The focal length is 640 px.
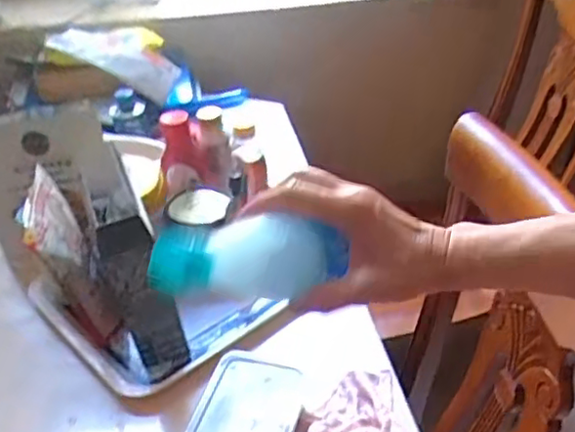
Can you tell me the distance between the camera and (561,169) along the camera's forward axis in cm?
124.0

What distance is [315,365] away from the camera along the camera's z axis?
0.732 m

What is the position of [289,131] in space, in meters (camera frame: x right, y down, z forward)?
(0.012, -0.169, 1.336)

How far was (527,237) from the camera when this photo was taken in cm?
41.8

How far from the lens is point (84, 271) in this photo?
766mm

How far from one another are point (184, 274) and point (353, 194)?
14.4 cm

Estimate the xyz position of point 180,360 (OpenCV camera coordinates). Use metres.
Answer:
(-0.126, 0.176, 0.779)

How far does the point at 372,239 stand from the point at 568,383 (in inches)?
11.52

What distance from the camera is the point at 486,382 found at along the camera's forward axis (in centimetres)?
73.0

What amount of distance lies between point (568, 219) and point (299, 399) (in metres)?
0.400

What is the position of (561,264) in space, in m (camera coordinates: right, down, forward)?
(0.182, 0.032, 0.403)

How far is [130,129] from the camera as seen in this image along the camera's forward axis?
3.623 ft

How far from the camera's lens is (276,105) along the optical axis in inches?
51.29

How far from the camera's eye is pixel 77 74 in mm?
1170

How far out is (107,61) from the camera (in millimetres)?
1178
